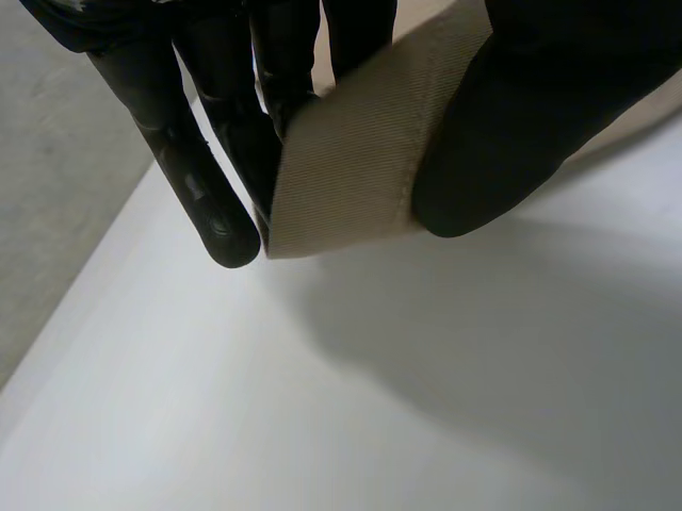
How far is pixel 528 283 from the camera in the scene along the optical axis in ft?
0.409

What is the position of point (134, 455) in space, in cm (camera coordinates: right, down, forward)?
(-11.1, 10.5, 22.2)

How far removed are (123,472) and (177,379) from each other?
0.055 meters

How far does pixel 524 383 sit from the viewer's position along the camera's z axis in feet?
0.362

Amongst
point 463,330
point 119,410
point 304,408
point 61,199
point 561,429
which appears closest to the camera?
point 561,429

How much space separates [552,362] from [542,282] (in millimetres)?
24

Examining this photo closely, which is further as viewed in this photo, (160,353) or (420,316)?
(160,353)

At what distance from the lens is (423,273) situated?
0.152 m

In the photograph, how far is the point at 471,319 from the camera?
0.130 meters

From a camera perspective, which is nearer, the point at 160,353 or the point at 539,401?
the point at 539,401

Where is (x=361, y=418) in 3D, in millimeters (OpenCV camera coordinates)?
(7, 53, 138)

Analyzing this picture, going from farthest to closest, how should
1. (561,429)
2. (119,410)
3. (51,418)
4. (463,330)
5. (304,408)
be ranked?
(51,418), (119,410), (304,408), (463,330), (561,429)

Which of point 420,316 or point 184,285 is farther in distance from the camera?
point 184,285

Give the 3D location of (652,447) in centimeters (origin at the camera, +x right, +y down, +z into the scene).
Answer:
(6.6, 4.0, 8.8)

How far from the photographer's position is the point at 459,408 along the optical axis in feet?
0.389

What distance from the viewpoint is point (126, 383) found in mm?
272

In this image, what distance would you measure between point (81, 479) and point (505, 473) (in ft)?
0.851

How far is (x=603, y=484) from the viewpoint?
0.295ft

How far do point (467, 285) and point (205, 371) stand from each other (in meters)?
0.145

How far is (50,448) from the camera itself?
30.8 cm

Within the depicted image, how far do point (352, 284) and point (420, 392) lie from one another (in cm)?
5.8

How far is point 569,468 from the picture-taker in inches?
3.75

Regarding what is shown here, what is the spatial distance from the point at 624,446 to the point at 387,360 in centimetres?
7.0
